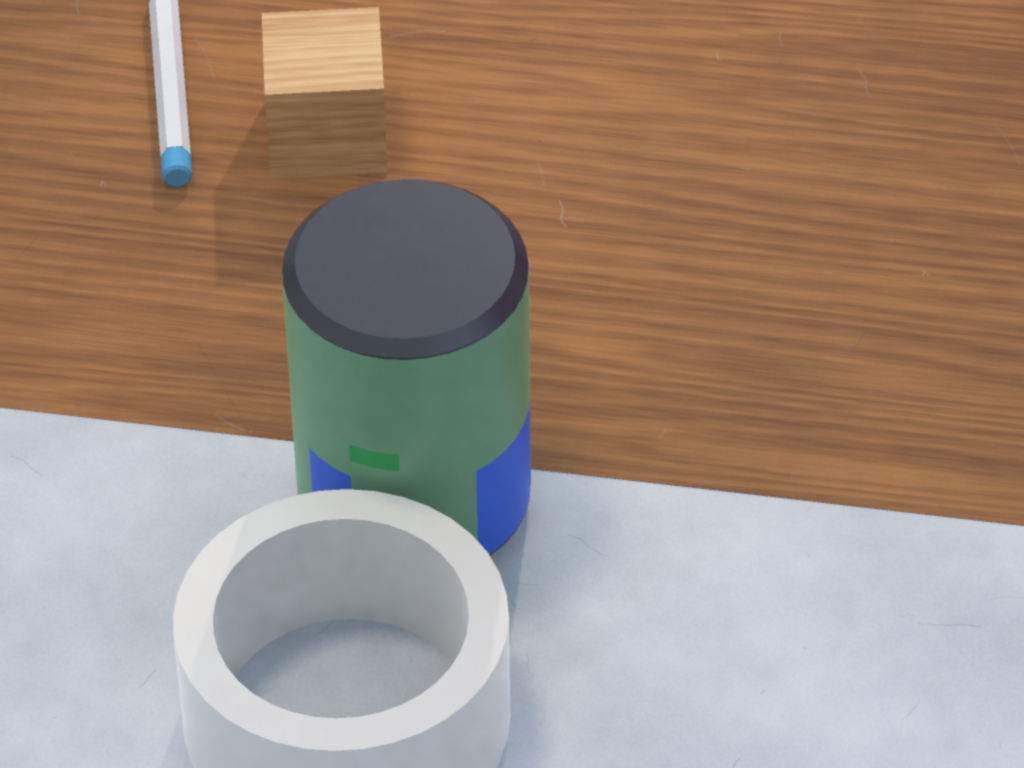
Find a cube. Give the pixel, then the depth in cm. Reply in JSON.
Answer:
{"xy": [324, 92], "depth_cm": 145.0}

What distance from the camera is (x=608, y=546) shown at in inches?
53.88

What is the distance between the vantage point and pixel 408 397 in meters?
1.29

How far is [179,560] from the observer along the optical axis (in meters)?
1.37

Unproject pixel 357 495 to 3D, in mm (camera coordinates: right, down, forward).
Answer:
(-47, 34, 1320)

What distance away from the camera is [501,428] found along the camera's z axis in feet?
4.34

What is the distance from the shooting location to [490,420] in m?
1.31

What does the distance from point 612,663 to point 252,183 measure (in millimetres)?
240

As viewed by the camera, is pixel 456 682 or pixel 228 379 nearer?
pixel 456 682

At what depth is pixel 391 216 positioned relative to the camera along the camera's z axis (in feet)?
4.31

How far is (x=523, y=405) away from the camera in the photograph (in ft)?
4.37

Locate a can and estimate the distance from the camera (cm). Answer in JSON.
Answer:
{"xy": [412, 352], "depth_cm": 127.9}

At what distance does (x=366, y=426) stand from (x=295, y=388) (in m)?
0.03

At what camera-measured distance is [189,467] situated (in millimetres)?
1392

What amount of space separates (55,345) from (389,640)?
16.8 cm

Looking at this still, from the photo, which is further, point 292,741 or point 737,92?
point 737,92

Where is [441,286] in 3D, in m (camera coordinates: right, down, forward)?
(-0.021, -0.029, 1.293)

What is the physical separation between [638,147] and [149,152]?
0.549 feet
